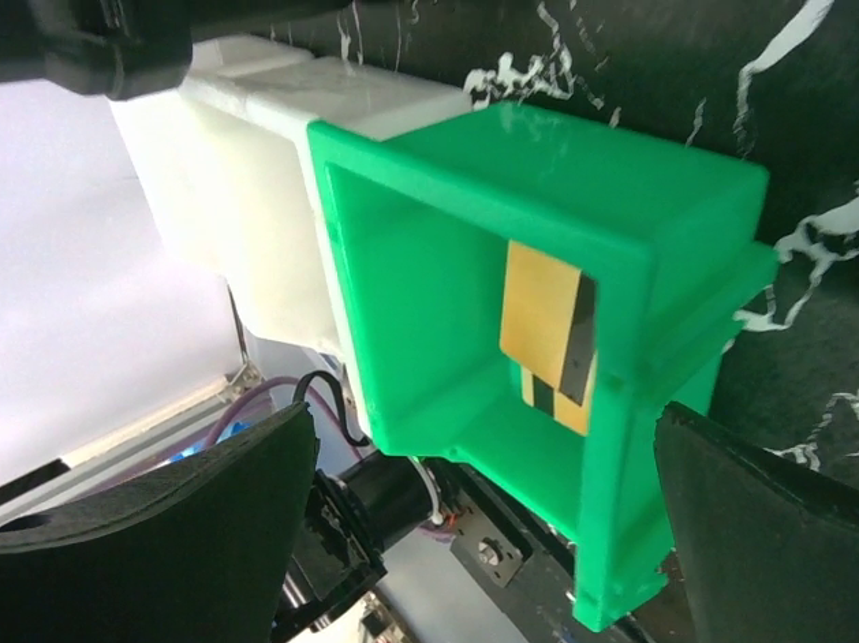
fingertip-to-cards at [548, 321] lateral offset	1.2 inches right
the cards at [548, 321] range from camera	9.4 inches
